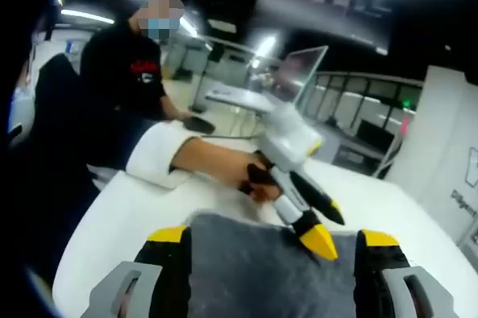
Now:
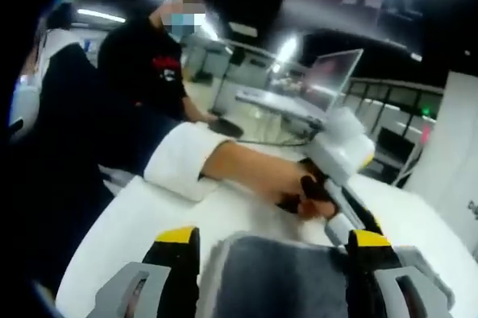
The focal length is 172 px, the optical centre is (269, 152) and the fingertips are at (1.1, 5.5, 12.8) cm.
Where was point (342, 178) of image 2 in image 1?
[286, 165]
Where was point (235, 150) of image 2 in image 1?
[200, 146]
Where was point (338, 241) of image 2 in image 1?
[285, 221]
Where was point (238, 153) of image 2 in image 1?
[202, 148]
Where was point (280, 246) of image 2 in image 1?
[236, 223]
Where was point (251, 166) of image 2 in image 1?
[215, 157]
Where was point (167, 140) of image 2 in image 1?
[144, 139]
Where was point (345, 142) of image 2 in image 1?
[288, 134]
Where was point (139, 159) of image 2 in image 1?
[121, 156]
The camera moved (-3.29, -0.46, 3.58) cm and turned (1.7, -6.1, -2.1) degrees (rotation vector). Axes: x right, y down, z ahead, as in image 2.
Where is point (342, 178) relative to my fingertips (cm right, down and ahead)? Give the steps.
Match in image 1: (286, 165)
Lens distortion: too large to triangulate
Depth by eye ≈ 17.8 cm
Right of the camera ≈ 8.1 cm
Down from the camera ≈ 2.9 cm
Offset = (right, down, depth) − fingertips = (8.1, 2.9, 17.8) − (1.1, 5.5, 12.8) = (7.0, -2.6, 5.0) cm
If I closed now, would that point be between the fingertips? no
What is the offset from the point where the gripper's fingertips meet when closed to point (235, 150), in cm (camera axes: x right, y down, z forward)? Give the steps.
Match in image 1: (200, 146)
Lens distortion: too large to triangulate
Depth by eye ≈ 22.8 cm
Right of the camera = (x − centre x) × depth ÷ focal length = (235 − 269) × 22.8 ÷ 172 = -4.5 cm
Down from the camera = (y − centre y) × depth ÷ focal length = (150 − 152) × 22.8 ÷ 172 = -0.3 cm
Offset = (right, down, depth) − fingertips = (-4.5, -0.3, 22.8) − (1.1, 5.5, 12.8) = (-5.6, -5.8, 10.0) cm
If I closed now, would that point be between the fingertips? no
